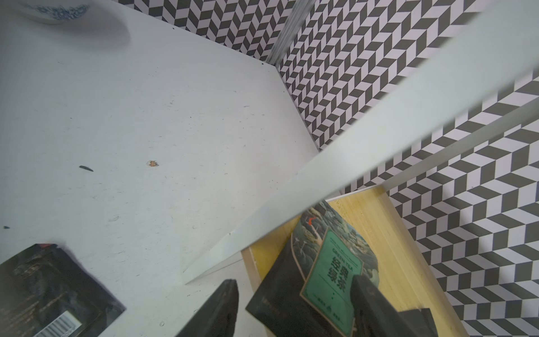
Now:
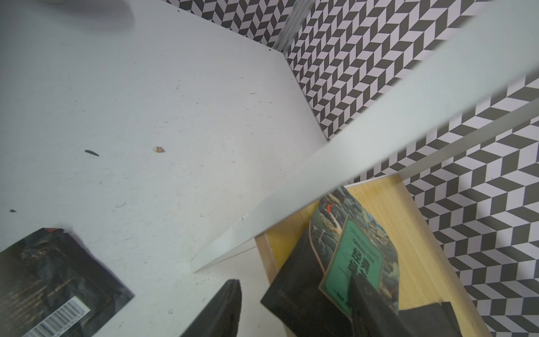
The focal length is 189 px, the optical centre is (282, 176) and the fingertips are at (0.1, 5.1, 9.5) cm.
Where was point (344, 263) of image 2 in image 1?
[324, 271]
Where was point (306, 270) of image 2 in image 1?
[287, 279]
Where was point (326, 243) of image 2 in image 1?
[306, 254]
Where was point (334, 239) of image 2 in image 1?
[314, 249]
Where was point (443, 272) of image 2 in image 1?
[423, 278]
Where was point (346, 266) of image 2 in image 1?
[326, 274]
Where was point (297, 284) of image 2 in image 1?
[279, 292]
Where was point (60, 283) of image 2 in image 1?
[52, 298]
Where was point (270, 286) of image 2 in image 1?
[254, 294]
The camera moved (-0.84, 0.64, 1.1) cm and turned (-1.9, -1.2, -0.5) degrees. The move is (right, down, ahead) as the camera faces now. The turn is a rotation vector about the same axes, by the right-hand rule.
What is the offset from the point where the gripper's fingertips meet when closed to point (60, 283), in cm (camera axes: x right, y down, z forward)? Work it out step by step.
Match in image 1: (52, 298)
Lens distortion: small
Corrected for the turn = (52, 298) rotated by (1.9, 1.2, 0.5) degrees = (65, 285)
Shift in x = 65 - 60 = 5 px, too small to triangulate
Estimated depth: about 15.4 cm
Right of the camera: about -18.3 cm
Down from the camera: about 8.1 cm
Offset = (right, down, depth) - fingertips = (-18.3, 8.1, 15.4) - (0.1, 5.1, 9.5) = (-18.4, 3.0, 5.9) cm
Would closing now pinch that exact spot? no
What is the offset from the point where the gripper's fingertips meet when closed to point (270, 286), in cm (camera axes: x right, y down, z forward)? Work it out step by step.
Match in image 1: (254, 294)
Lens distortion: small, but non-square pixels can throw off triangulation
Estimated depth: about 7.9 cm
Right of the camera: about -0.5 cm
Down from the camera: about 4.3 cm
Offset = (right, down, depth) - fingertips = (-0.5, 4.3, 7.9) - (0.1, 5.1, 9.5) = (-0.6, -0.8, -1.6) cm
Would closing now pinch that exact spot? maybe
